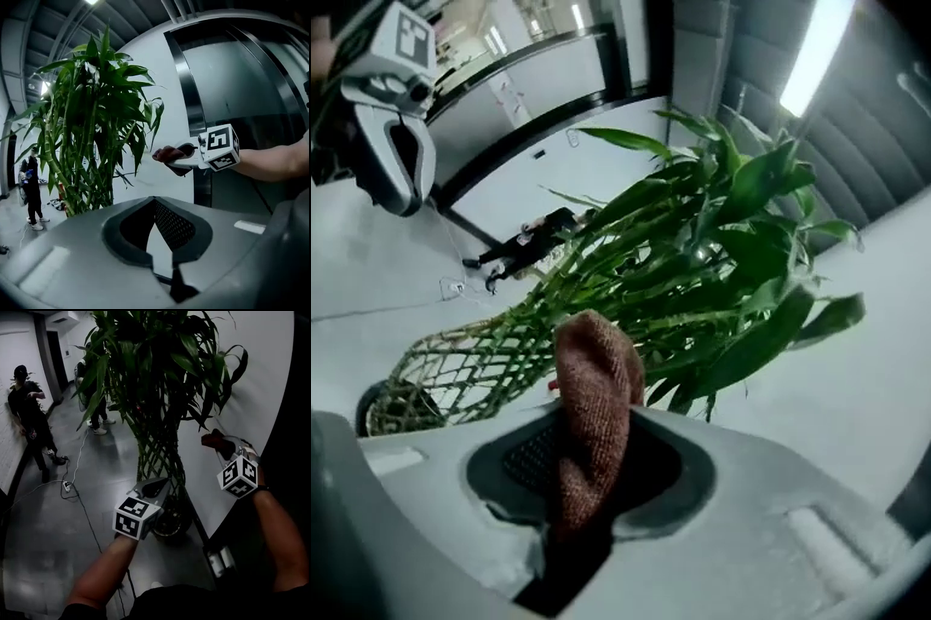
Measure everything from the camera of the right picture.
pixel <475, 208> camera depth	1.78 m
camera depth of pixel <529, 148>	1.55 m
depth reading for pixel <459, 277>	1.58 m
